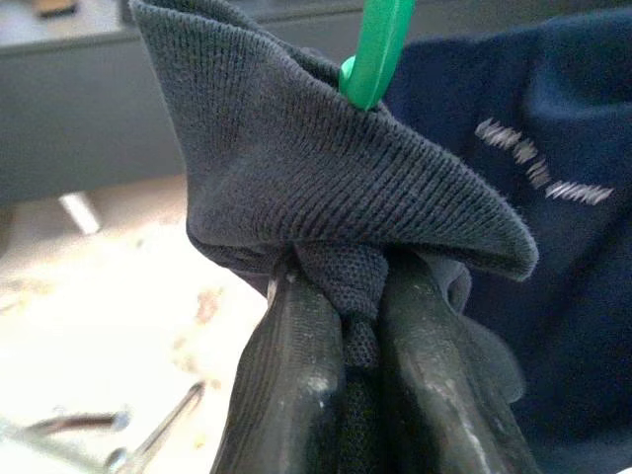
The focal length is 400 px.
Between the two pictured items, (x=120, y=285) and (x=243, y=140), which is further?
(x=120, y=285)

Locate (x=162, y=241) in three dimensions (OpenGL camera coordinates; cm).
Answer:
(-42.5, -1.5, -105.9)

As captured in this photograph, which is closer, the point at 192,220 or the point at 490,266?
the point at 490,266

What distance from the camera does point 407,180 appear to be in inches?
2.50

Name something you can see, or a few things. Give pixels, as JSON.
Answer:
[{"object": "green hanger", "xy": [374, 44]}]

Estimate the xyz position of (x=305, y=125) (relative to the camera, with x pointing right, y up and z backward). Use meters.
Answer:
(-0.003, 0.019, -0.070)

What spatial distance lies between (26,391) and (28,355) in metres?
0.08

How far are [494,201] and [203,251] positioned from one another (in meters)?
0.08

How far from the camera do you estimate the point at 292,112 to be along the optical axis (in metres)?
0.07

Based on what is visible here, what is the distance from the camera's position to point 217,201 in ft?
0.29

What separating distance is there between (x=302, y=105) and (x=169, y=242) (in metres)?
1.07

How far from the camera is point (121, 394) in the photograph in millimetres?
793

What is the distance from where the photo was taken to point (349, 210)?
0.07m

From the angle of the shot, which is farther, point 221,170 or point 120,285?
point 120,285

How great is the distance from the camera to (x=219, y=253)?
0.352 ft

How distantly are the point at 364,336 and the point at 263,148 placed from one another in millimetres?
41

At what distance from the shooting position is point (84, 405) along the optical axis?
78.1 cm

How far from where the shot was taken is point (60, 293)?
958mm
